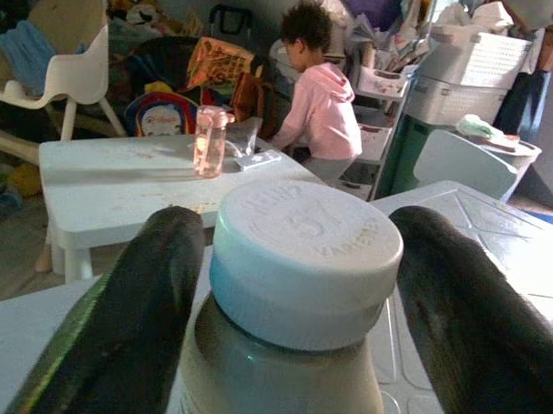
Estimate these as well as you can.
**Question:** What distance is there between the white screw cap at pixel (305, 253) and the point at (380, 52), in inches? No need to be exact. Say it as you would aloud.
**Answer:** fifty-six inches

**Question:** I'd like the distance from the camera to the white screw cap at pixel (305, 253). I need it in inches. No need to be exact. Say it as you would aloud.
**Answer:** three inches

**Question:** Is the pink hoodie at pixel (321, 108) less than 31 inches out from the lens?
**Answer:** no

